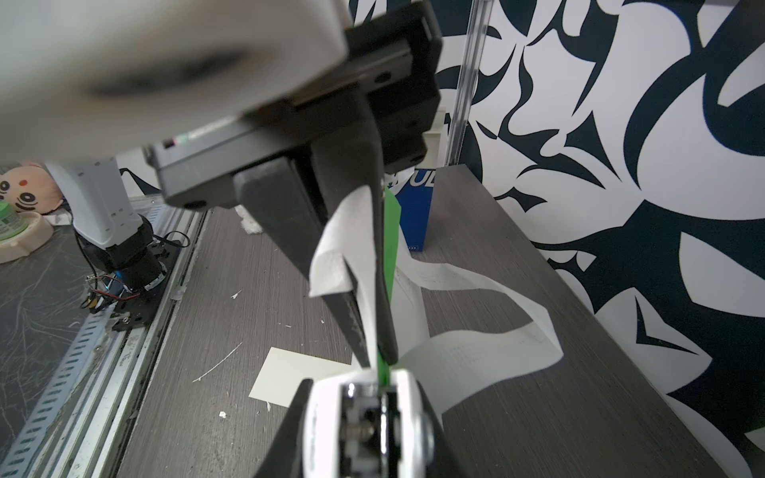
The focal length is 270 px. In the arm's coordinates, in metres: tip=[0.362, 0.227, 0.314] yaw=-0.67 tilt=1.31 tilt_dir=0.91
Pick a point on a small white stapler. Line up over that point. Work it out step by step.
Small white stapler: pixel (368, 422)
Spot straight below the gripper: below the image
Gap right in the image ≈ 0.000 m
Gap up in the image ≈ -0.014 m (measured in the arm's xy plane; from this camera angle, the point appears above the landing spot)
Image right, in the arm's axes = (cos(yaw), sin(yaw)) = (cos(-0.67), sin(-0.67)) = (0.784, -0.621)
Image up, in the arm's axes = (-sin(yaw), cos(yaw)) = (0.621, 0.784)
Move = gap right · image right + gap up · image up = 0.000 · (0.784, -0.621) + (-0.014) · (0.621, 0.784) = (-0.009, -0.011) m
Target = tip + move = (0.362, 0.227) + (-0.009, -0.011) = (0.353, 0.216) m
Distance to move = √((-0.009)² + (-0.011)²) = 0.014 m
Lined up already (within 0.02 m)? 0.014 < 0.02, so yes
